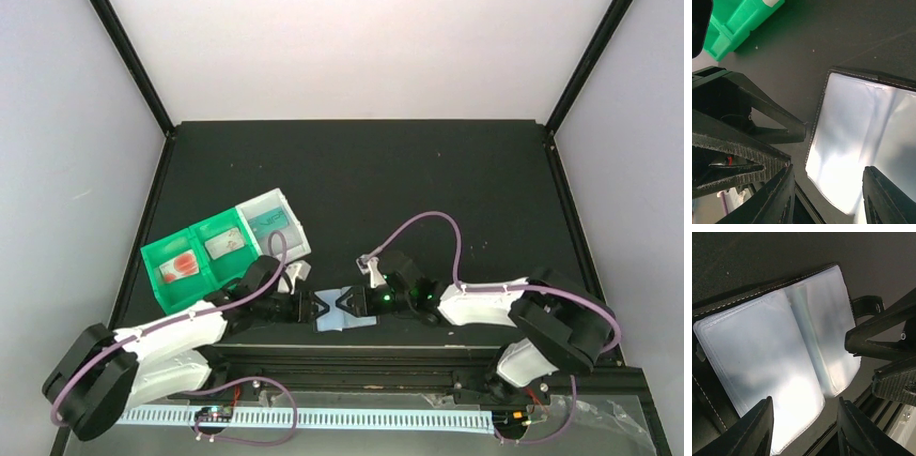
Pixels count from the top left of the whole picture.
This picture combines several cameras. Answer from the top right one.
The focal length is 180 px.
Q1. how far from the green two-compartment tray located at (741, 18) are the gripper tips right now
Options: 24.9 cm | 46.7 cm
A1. 24.9 cm

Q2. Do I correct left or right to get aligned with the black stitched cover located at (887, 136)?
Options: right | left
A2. right

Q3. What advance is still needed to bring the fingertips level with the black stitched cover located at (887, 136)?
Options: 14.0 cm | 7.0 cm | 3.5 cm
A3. 3.5 cm

